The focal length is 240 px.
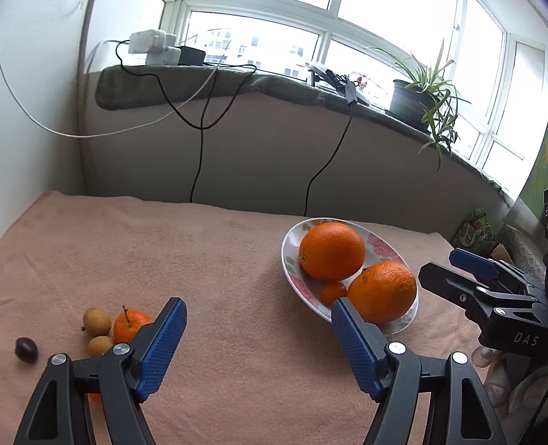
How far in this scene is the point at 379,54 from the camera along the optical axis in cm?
95.9

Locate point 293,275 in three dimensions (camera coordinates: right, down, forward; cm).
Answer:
(1.9, 5.2, 23.0)

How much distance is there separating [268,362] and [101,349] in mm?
137

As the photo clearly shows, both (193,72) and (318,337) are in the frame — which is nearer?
(318,337)

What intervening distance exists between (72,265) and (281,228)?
27.7 centimetres

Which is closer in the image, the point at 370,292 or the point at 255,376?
the point at 255,376

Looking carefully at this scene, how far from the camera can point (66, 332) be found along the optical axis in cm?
13.1

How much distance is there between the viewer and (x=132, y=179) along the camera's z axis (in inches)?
16.46

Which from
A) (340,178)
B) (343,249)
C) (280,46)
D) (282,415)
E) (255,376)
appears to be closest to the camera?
(282,415)

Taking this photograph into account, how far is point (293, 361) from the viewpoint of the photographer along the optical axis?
0.592 feet

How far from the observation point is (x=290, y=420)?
0.13m

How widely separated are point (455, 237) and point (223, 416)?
970 mm

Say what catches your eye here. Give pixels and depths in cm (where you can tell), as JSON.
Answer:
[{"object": "tiny orange", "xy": [333, 293]}, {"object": "floral plate", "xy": [290, 251], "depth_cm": 25.9}, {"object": "pink cloth", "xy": [225, 259], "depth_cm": 26.0}, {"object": "dark fruit", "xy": [26, 350]}]

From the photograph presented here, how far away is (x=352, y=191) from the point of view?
52.9 cm

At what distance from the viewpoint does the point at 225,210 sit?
0.34 m

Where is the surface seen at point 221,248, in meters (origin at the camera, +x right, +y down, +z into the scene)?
(-0.062, 0.030, 0.272)

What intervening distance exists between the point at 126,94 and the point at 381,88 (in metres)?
1.29

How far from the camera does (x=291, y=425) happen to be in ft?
0.42
